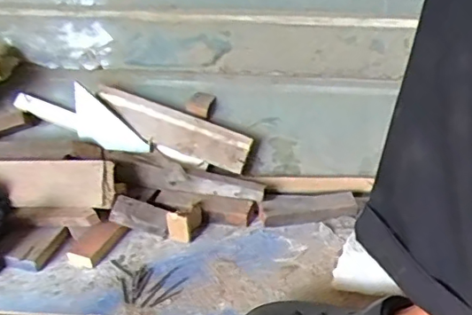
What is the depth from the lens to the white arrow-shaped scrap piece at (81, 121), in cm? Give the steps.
Opposite edges: (21, 92), (149, 152)
Physical size across the line of sight ≈ 18.6 cm
Size in the image = sqrt((149 - 21)^2 + (152 - 92)^2) = 141 px
Focal length ≈ 560 px
Depth = focal length * physical size / size in the image = 560 * 18.6 / 141 = 73.9 cm
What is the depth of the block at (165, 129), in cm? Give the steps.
Opposite edges: (98, 95), (251, 150)
Physical size across the line of sight ≈ 21.7 cm
Size in the image = sqrt((251 - 98)^2 + (150 - 95)^2) = 163 px
Depth = focal length * physical size / size in the image = 560 * 21.7 / 163 = 74.6 cm
